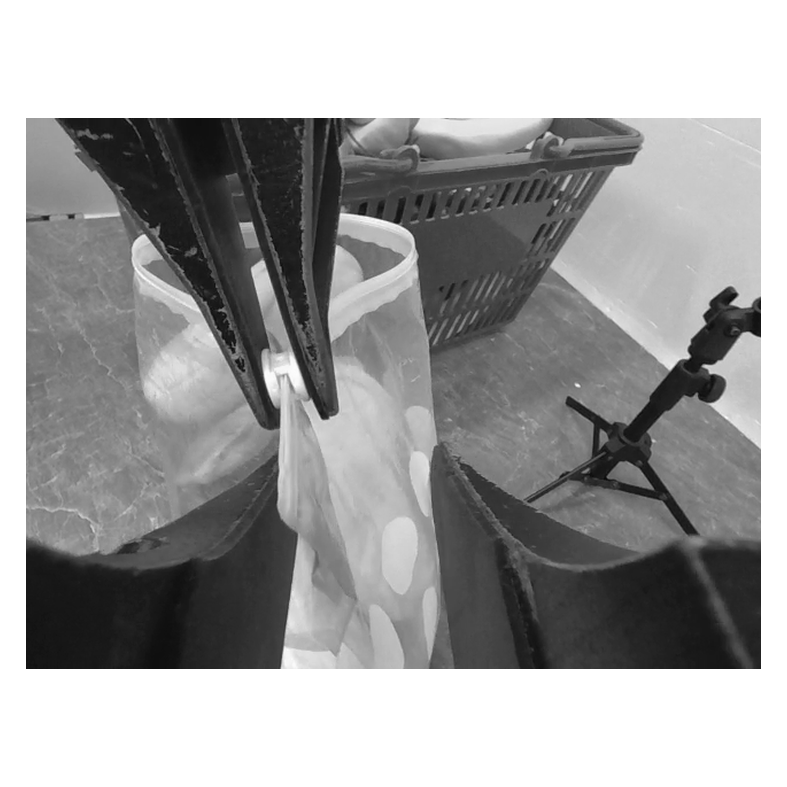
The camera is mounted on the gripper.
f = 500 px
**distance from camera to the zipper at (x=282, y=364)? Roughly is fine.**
I'd estimate 12 centimeters.

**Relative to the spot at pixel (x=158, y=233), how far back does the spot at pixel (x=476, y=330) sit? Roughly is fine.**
The spot at pixel (x=476, y=330) is farther by 48 centimeters.

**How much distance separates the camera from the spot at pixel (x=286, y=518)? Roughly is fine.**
Maybe 11 centimeters.

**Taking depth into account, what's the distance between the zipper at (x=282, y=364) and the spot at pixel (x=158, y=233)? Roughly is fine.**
Straight line: 4 centimeters.

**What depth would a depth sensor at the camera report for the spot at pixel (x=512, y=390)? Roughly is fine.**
55 centimeters from the camera.

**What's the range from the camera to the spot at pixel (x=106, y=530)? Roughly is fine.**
Estimated at 35 centimeters.

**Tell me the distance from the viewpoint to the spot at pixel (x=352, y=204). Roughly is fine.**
Close to 32 centimeters.

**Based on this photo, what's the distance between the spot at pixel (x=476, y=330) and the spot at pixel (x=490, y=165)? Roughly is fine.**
Roughly 24 centimeters in a straight line.

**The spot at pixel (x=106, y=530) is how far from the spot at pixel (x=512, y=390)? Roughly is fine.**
Around 41 centimeters.

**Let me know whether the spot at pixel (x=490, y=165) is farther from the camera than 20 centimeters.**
yes

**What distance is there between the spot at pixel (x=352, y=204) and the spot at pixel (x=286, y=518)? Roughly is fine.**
About 26 centimeters.

